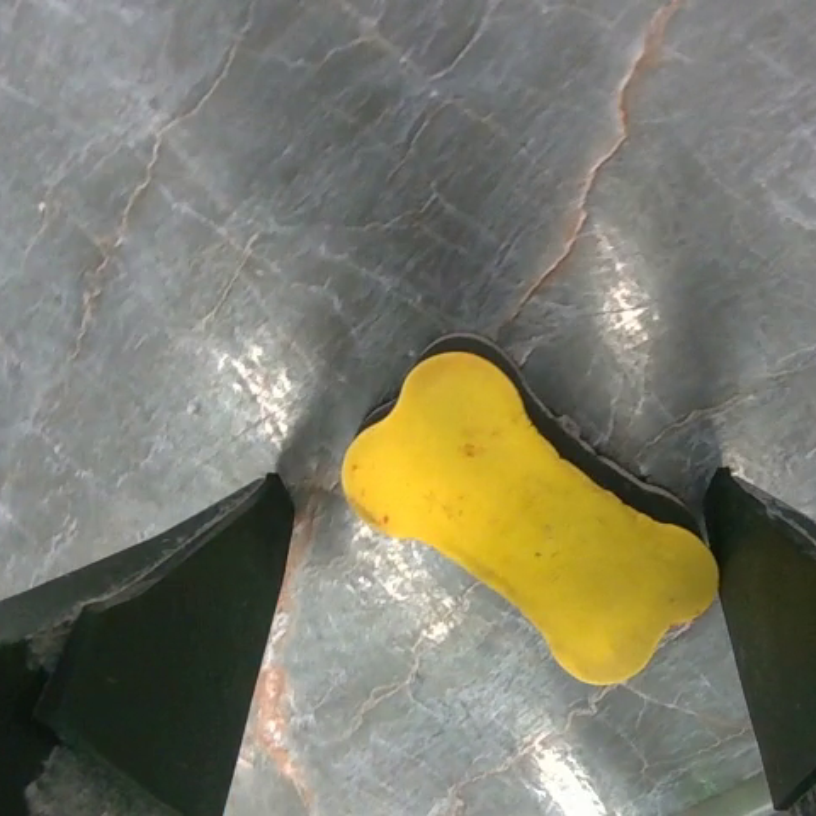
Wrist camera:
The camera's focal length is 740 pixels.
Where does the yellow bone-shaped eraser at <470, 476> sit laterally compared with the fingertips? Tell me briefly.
It comes to 0.4cm left.
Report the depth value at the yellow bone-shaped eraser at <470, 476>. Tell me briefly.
It's roughly 12.9cm from the lens.
